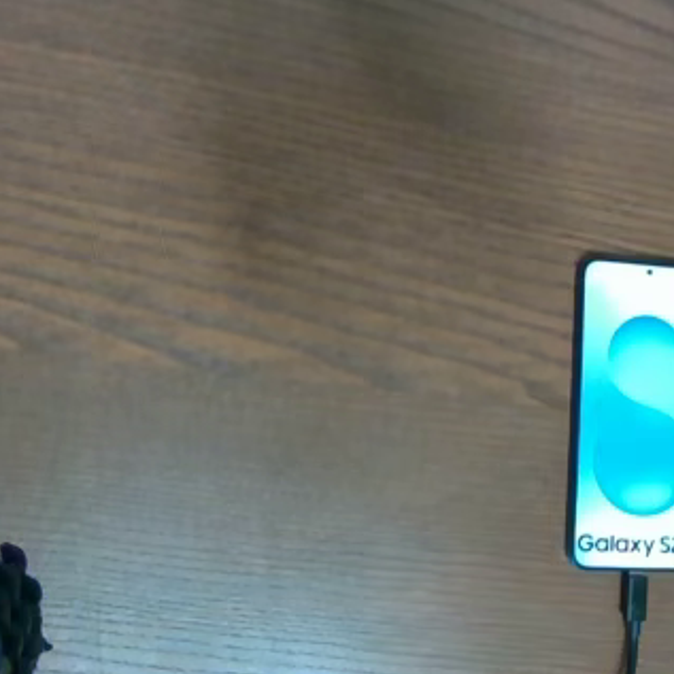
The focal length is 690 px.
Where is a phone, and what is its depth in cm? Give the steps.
Pixel: (641, 498)
Edge pixels: (637, 567), (643, 257)
Span in pixels = √((643 - 637)² + (567 - 257)²) = 310 px
Physical span ≈ 15.8 cm
Distance from the camera = focal length · physical span / span in pixels = 690 · 15.8 / 310 = 35.2 cm
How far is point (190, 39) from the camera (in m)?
0.329
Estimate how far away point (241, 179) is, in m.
0.330
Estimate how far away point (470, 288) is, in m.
0.347
